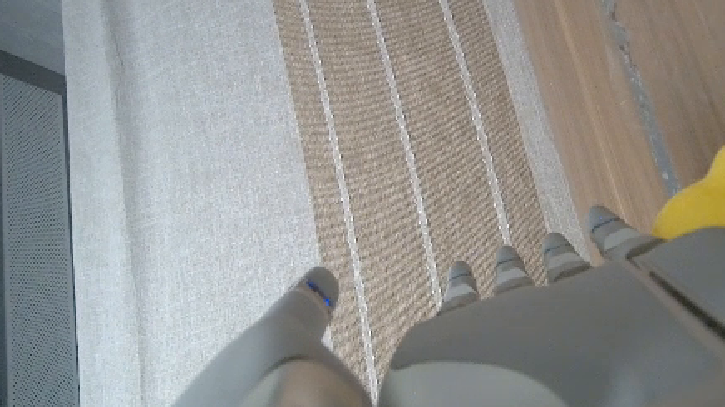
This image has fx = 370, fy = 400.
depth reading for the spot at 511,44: 48.5 cm
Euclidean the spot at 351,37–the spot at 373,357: 42.5 cm
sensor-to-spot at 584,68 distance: 29.4 cm
